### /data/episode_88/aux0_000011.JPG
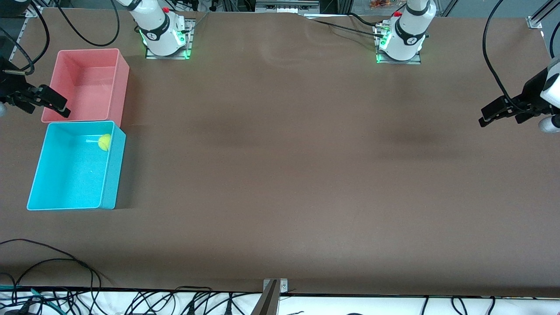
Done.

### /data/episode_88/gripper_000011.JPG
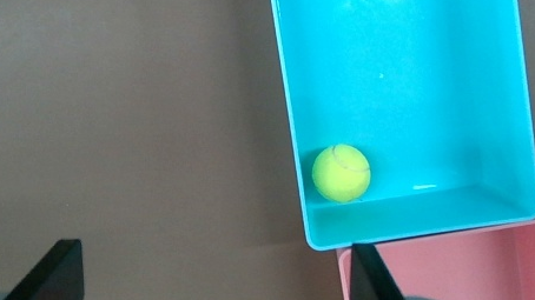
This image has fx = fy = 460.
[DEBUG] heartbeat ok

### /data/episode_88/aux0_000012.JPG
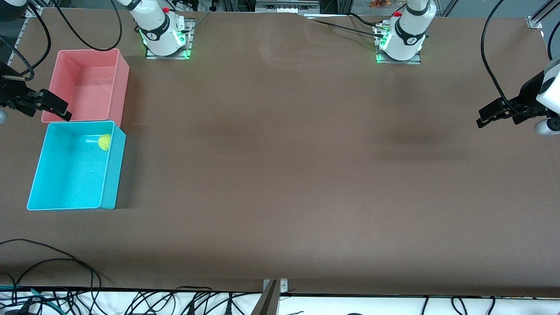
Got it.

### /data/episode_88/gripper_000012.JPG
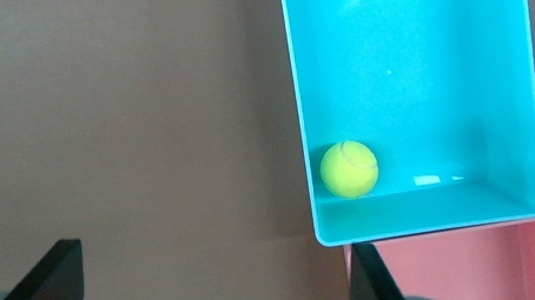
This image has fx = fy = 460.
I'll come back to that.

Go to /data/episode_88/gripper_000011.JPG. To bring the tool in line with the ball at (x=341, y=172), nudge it right.
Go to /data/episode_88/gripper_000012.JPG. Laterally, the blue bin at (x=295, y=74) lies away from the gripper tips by 5.9 centimetres to the right.
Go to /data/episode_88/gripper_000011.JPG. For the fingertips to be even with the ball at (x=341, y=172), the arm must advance 33.5 centimetres.
